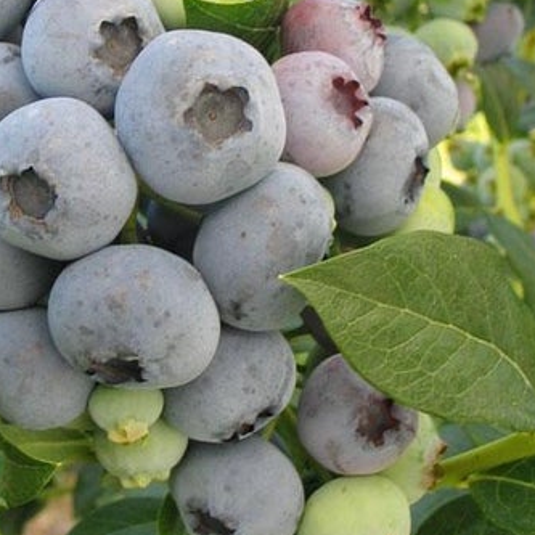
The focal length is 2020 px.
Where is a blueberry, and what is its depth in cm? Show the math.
Location: (134, 317)
Opposite edges: (49, 296), (217, 339)
Apparent size = sqrt((217 - 49)^2 + (339 - 296)^2) = 173 px
Actual size ≈ 1.7 cm
Depth = focal length * actual size / apparent size = 2020 * 1.7 / 173 = 19.8 cm
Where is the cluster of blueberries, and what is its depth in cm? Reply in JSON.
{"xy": [172, 195], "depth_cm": 20.2}
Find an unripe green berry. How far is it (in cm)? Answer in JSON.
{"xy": [355, 530], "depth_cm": 21.8}
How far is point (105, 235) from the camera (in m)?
0.20
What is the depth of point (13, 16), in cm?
21.5
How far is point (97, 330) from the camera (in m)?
0.20
